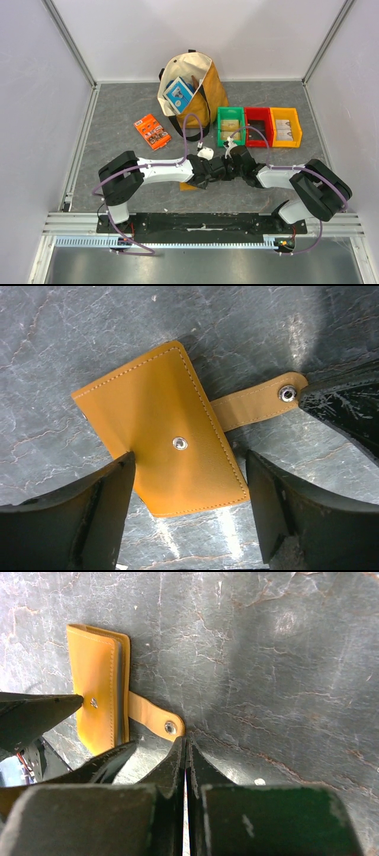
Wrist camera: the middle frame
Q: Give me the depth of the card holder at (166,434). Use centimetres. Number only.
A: 13.6
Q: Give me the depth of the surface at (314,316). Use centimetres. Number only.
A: 11.3
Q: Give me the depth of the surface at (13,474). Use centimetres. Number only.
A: 19.9
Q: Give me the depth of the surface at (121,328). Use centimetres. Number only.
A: 13.1
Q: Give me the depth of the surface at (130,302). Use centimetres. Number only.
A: 12.4
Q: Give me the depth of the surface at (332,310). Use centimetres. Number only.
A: 11.1
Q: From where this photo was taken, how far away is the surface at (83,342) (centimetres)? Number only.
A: 13.8
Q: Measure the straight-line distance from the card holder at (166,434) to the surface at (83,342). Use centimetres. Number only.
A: 7.4
